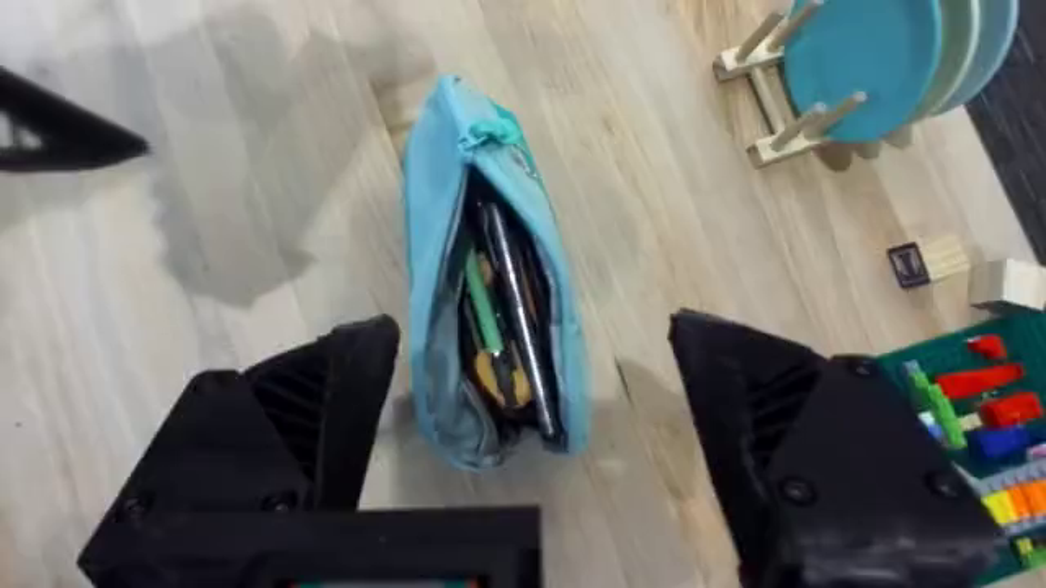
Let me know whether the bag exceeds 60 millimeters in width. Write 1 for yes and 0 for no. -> 1
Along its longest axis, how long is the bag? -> 212 millimeters
